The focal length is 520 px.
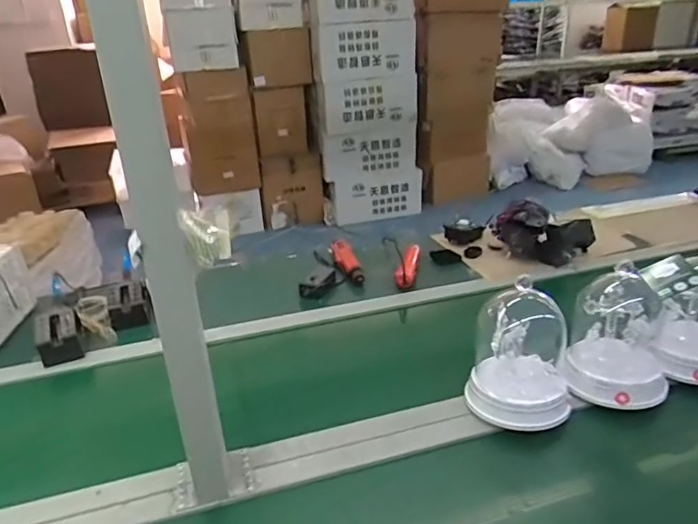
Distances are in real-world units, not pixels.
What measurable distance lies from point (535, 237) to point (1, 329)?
1.183m

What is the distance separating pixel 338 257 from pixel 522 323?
1.852 feet

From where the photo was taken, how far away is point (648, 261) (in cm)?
124.7

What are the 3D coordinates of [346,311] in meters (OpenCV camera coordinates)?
(-0.005, 0.100, 1.064)

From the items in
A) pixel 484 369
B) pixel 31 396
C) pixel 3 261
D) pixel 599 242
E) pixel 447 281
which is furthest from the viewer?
pixel 599 242

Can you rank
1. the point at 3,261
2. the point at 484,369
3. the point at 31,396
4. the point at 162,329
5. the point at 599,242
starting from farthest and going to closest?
the point at 599,242
the point at 3,261
the point at 31,396
the point at 484,369
the point at 162,329

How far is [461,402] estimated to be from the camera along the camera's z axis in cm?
81.1

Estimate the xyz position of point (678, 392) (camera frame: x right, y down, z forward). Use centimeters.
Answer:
(54.5, 21.5, 86.7)

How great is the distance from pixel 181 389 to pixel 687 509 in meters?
1.227

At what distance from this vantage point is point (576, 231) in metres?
1.235

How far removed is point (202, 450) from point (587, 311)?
623 mm

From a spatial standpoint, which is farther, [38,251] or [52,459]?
[38,251]

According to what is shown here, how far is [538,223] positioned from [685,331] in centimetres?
49.0

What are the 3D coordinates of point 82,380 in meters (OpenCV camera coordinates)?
(-0.483, 0.215, 0.951)

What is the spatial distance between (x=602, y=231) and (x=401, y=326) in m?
0.619

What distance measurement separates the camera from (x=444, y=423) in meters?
0.778

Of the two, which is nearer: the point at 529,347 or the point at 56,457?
the point at 529,347

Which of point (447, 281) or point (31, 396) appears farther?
point (447, 281)

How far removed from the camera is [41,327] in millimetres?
966

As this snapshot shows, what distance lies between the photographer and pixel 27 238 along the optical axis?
4.617ft

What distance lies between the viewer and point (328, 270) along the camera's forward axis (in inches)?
47.08

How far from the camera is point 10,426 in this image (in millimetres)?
934

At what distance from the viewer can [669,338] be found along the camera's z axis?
33.31 inches
